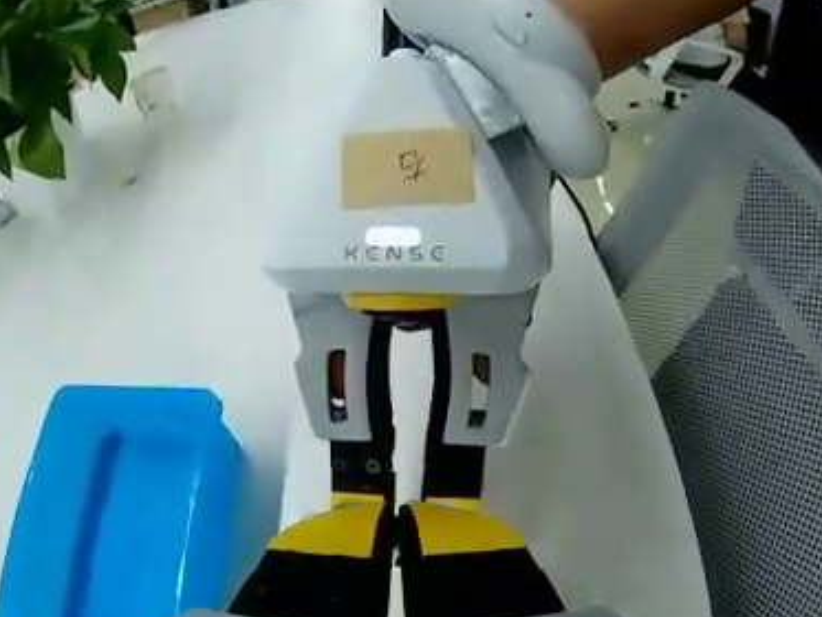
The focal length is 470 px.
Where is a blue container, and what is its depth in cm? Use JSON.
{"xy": [122, 532], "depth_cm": 21.6}
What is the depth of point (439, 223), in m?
0.08
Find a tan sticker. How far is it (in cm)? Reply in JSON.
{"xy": [406, 168], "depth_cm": 8.4}
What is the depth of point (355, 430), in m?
0.16
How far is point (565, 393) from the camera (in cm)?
26.1
